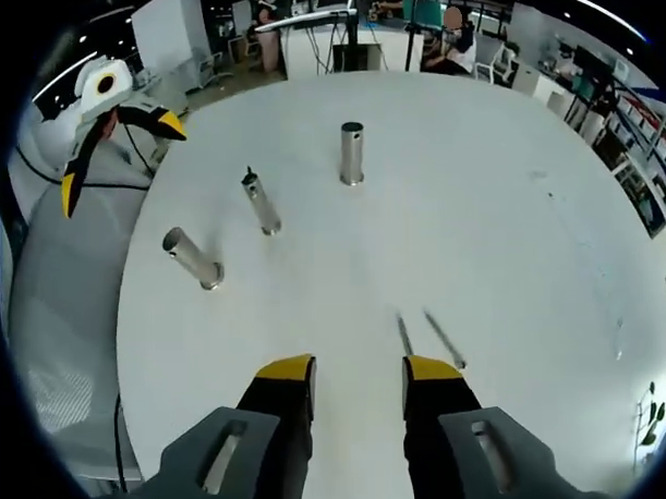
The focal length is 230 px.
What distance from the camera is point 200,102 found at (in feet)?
7.734

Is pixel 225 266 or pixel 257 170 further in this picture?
pixel 257 170

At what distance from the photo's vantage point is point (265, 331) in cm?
16.1

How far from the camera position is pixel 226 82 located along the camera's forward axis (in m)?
2.732

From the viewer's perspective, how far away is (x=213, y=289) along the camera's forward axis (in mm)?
181

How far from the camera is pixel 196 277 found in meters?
0.164

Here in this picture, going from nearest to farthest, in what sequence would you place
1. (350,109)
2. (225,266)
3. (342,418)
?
(342,418) < (225,266) < (350,109)

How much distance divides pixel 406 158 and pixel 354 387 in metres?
0.242

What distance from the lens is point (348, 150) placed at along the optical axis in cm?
19.6

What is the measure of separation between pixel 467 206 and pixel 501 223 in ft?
0.144

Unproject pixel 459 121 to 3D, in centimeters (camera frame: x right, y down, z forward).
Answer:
(20.9, -21.9, 30.6)

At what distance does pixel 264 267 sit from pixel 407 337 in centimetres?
12.6

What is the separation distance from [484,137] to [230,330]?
16.53 inches

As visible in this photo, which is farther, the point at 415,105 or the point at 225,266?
the point at 415,105

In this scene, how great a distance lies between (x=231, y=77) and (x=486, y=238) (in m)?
4.377

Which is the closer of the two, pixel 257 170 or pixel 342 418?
pixel 342 418

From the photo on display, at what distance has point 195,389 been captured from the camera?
137mm

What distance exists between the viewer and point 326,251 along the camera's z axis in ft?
0.633

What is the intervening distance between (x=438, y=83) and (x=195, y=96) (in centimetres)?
393.9

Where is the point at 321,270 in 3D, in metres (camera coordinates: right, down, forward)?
(-0.010, 0.017, 0.184)

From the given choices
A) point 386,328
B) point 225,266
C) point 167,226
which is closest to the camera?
point 386,328

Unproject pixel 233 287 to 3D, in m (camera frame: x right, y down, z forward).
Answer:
(-0.084, 0.031, 0.181)

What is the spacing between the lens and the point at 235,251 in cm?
20.0
